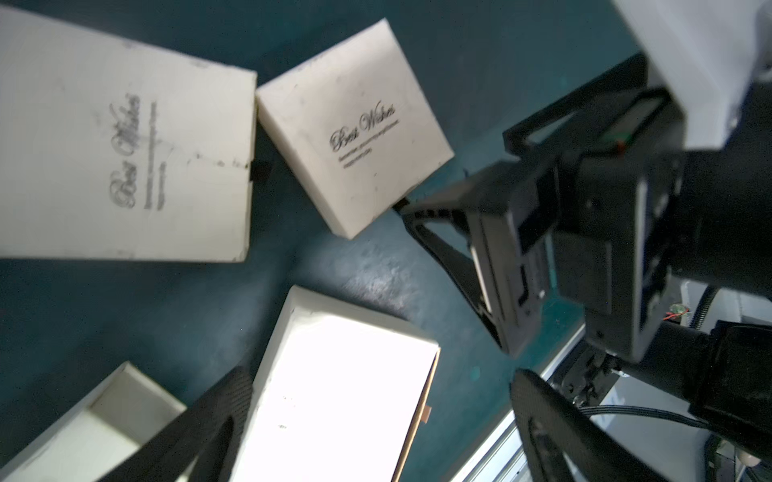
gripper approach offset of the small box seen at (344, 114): 0.080 m
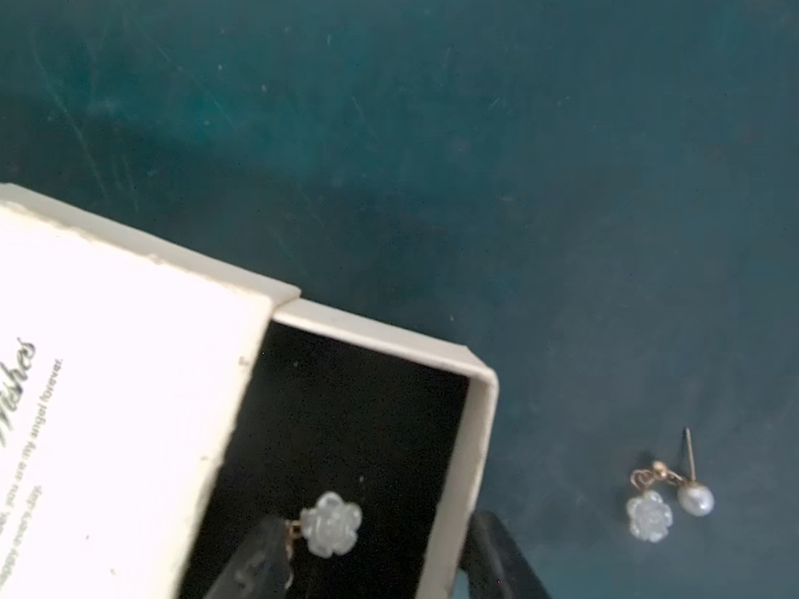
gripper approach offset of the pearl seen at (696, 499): 0.028 m
